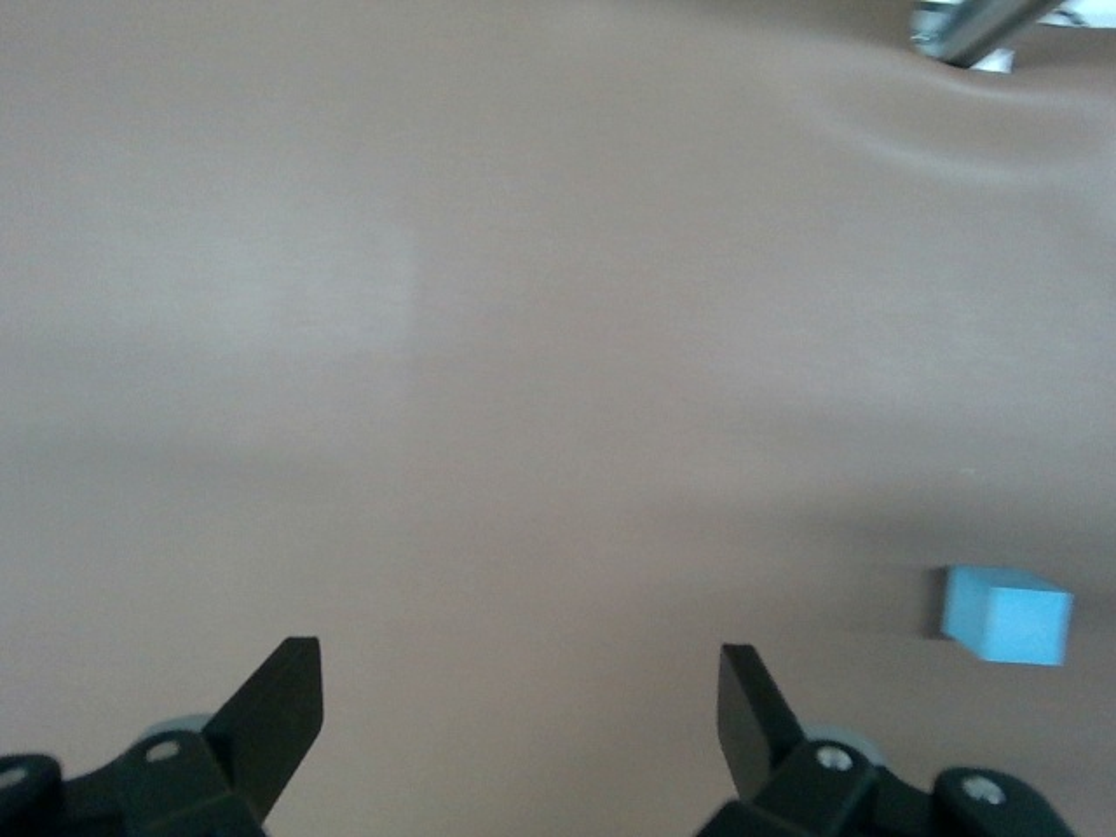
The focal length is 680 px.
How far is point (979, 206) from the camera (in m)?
0.549
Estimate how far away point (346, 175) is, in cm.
55.4
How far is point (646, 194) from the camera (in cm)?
55.3
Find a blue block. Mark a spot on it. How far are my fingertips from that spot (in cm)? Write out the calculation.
Where the fingertips would meet: at (521, 681), depth ~ 16.4 cm
Blue block: at (1005, 614), depth ~ 52.3 cm
Forward = object depth - fingertip depth = 52.3 - 16.4 = 35.9 cm
Right of the fingertips ~ 35.6 cm
Down from the fingertips ~ 8.5 cm
Total distance = sqrt(forward**2 + right**2 + down**2) = sqrt(35.9**2 + 35.6**2 + 8.5**2) = 51.3 cm
